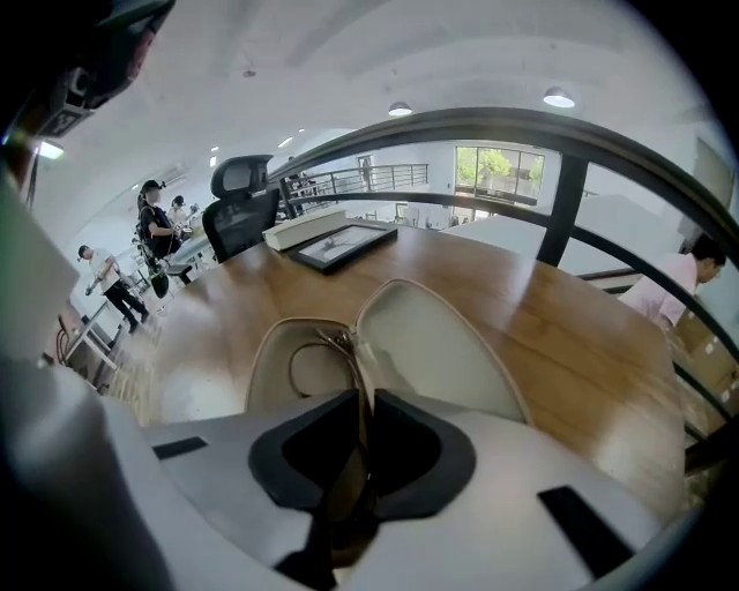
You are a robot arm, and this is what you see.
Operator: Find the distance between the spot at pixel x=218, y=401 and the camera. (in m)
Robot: 0.121 m
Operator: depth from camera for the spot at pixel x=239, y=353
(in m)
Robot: 0.166 m
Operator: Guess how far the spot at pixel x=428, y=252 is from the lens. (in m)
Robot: 0.283 m
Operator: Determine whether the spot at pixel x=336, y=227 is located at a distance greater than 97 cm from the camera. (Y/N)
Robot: N
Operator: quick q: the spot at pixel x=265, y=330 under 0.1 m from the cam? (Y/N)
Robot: N
